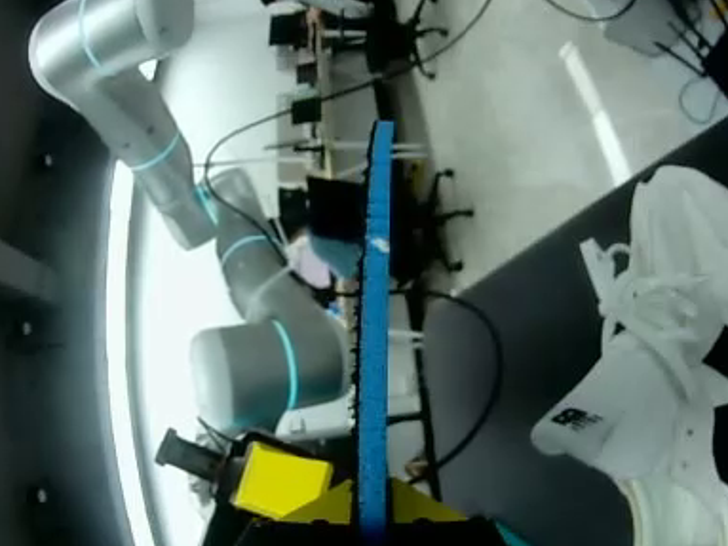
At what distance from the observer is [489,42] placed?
1877 millimetres

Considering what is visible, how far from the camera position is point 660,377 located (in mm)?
149

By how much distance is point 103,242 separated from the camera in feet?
8.815

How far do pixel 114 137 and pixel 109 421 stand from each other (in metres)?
2.692

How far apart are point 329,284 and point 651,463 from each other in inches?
113.01

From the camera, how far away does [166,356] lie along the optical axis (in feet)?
9.707

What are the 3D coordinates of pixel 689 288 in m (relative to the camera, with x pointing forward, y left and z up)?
(0.165, -0.175, -0.001)

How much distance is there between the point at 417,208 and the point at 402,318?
42.43 inches

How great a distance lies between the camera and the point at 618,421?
0.143 meters

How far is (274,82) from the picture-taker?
3.738 m

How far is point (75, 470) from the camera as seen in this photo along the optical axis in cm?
230.3

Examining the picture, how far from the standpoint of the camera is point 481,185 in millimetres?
2173

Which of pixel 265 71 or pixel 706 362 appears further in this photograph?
pixel 265 71

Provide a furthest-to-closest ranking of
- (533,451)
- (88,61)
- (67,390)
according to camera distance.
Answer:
(67,390) → (533,451) → (88,61)

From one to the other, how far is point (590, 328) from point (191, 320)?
3181 millimetres

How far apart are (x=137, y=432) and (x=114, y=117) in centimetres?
320.6

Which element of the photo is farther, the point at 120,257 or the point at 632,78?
the point at 120,257

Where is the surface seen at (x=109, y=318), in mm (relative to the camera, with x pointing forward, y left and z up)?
(2560, 1907, -275)

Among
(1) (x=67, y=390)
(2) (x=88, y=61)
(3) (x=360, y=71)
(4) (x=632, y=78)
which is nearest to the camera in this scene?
(2) (x=88, y=61)

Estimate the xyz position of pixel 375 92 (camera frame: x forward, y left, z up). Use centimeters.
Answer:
(402.6, -11.0, 195.7)

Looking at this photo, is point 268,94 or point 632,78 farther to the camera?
point 268,94

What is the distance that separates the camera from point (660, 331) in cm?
16.2

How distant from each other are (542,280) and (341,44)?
10.087 feet
